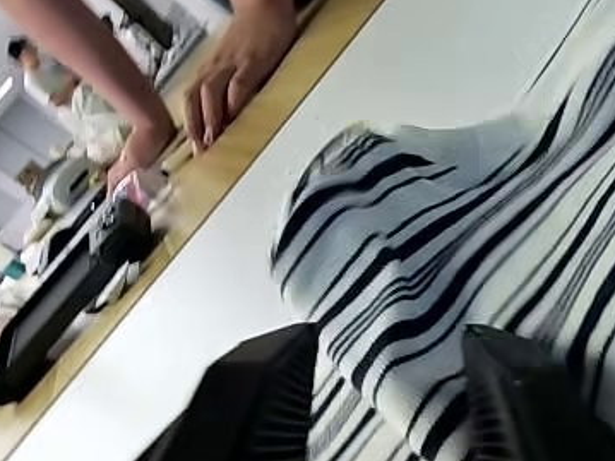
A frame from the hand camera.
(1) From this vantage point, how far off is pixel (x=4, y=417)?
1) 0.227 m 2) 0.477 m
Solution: 2
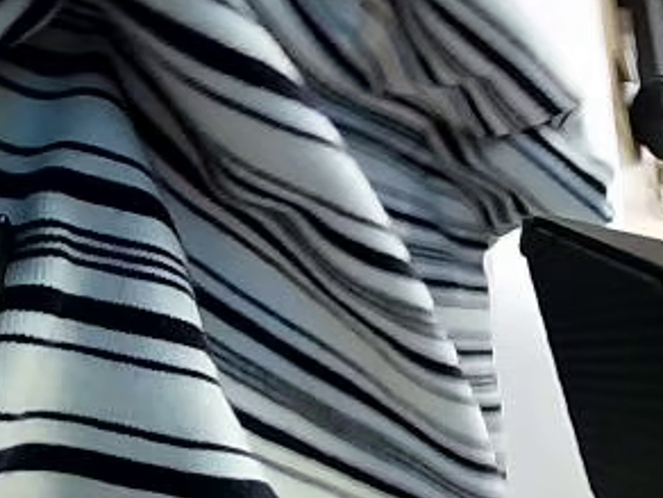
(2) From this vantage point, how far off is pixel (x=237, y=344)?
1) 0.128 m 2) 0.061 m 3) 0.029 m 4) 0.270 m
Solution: 1
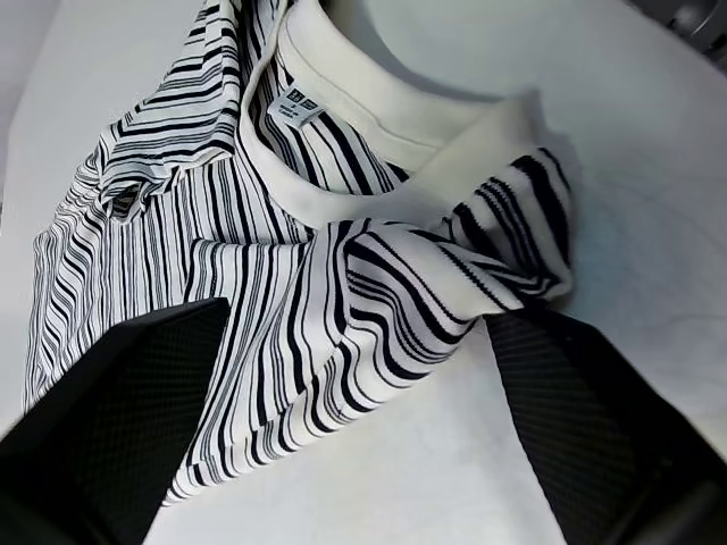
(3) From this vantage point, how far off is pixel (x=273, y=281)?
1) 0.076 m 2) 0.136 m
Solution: 2
